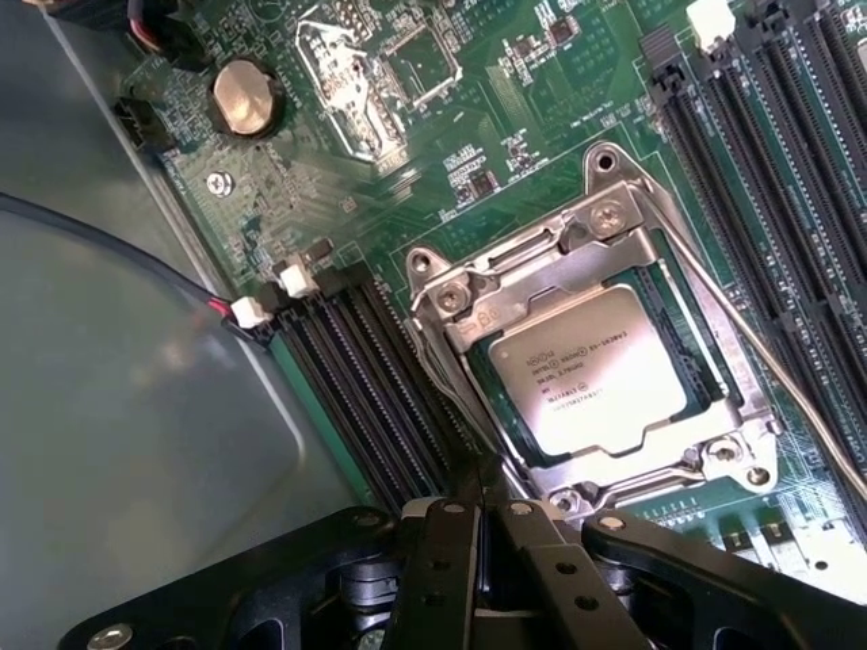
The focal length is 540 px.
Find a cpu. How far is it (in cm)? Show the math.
Pixel: (604, 370)
Endpoints: (521, 416), (664, 344)
Span in the image = √((664 - 521)² + (416 - 344)²) = 160 px
Physical span ≈ 4.3 cm
Distance from the camera = focal length · physical span / span in the image = 540 · 4.3 / 160 = 14.5 cm
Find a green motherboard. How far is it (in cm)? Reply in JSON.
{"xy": [476, 150], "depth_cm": 14.4}
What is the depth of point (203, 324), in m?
0.165
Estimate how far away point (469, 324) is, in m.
0.151
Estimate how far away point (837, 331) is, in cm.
12.8
